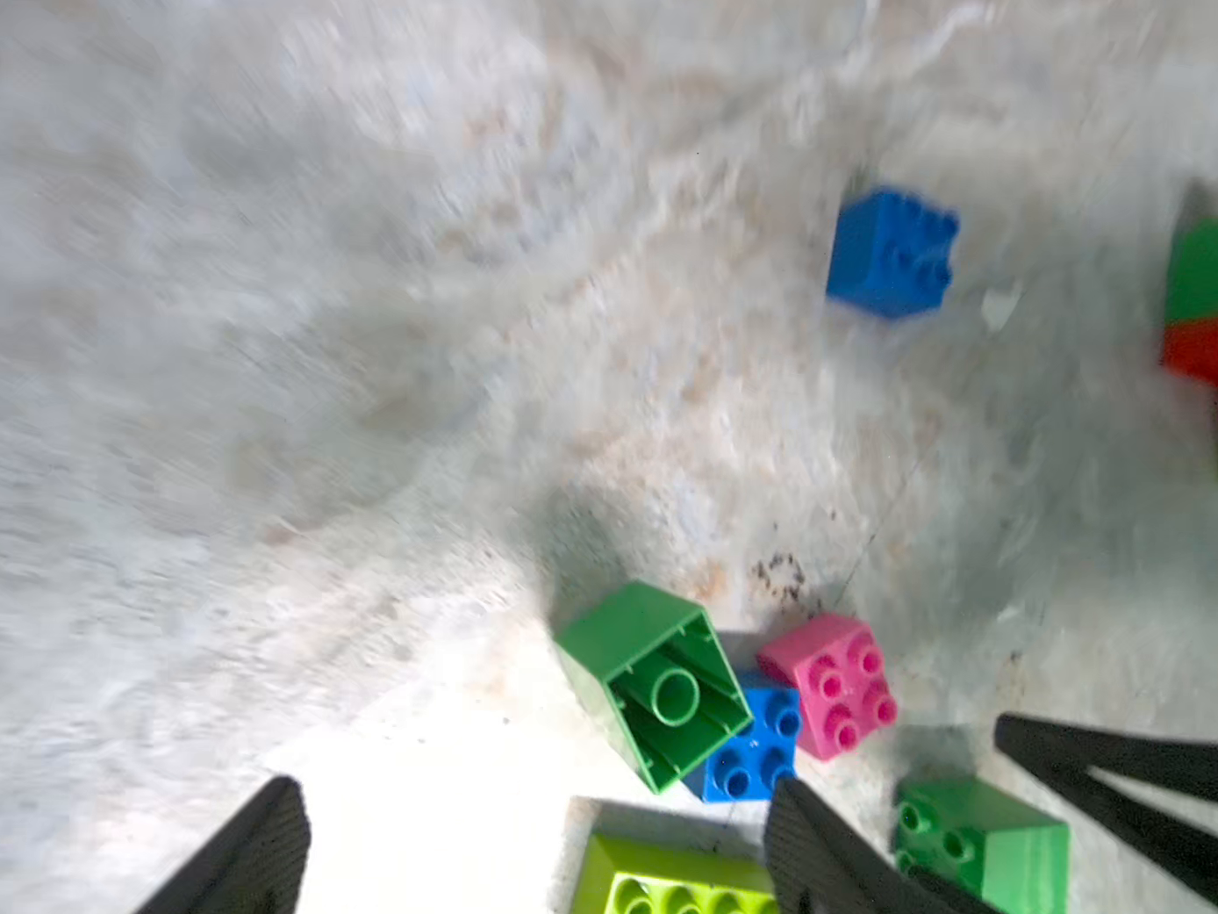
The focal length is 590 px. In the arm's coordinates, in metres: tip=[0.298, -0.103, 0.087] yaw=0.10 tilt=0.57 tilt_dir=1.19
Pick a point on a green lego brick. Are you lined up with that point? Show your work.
Green lego brick: at (970, 832)
Where the gripper would land: (458, 655)
Offset right in the image ≈ 0.165 m
Offset up in the image ≈ -0.062 m
Image right, in the arm's axes = (cos(yaw), sin(yaw)) = (cos(0.10), sin(0.10)) = (0.995, 0.100)
Image up, in the arm's axes = (-sin(yaw), cos(yaw)) = (-0.100, 0.995)
Move = offset right · image right + offset up · image up = 0.165 · (0.995, 0.100) + (-0.062) · (-0.100, 0.995) = (0.170, -0.045) m
Goal = tip + move = (0.298, -0.103) + (0.170, -0.045) = (0.468, -0.148) m
Distance to move = √(0.170² + (-0.045)²) = 0.176 m
Lined up (within 0.02 m)? 0.176 ≥ 0.02, so no
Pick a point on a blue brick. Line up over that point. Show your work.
Blue brick: at (894, 240)
Where the gripper would land: (458, 655)
Offset right in the image ≈ 0.142 m
Offset up in the image ≈ 0.120 m
Image right, in the arm's axes = (cos(yaw), sin(yaw)) = (cos(0.10), sin(0.10)) = (0.995, 0.100)
Image up, in the arm's axes = (-sin(yaw), cos(yaw)) = (-0.100, 0.995)
Move = offset right · image right + offset up · image up = 0.142 · (0.995, 0.100) + 0.120 · (-0.100, 0.995) = (0.129, 0.134) m
Goal = tip + move = (0.298, -0.103) + (0.129, 0.134) = (0.427, 0.031) m
Distance to move = √(0.129² + 0.134²) = 0.186 m
Already lined up (within 0.02 m)? 0.186 ≥ 0.02, so no
